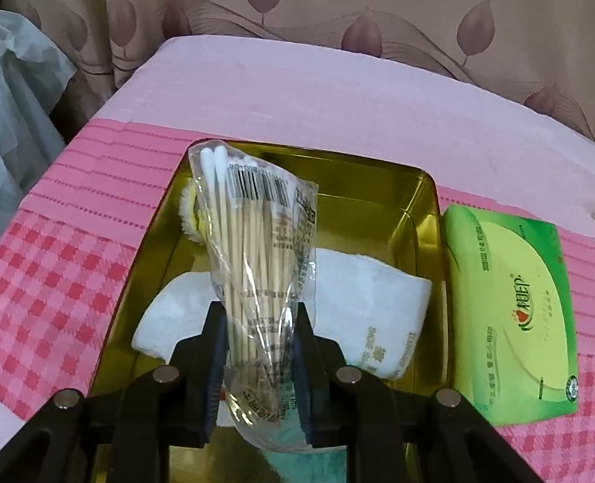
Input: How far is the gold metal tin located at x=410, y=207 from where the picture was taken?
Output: Roughly 9.5 inches.
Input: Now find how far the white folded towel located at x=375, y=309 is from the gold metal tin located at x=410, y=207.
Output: Roughly 3.8 inches.
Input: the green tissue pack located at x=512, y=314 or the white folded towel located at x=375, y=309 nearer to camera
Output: The green tissue pack.
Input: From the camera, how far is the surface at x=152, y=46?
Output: Roughly 15.6 inches.
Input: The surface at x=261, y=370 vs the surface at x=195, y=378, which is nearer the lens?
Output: The surface at x=195, y=378.
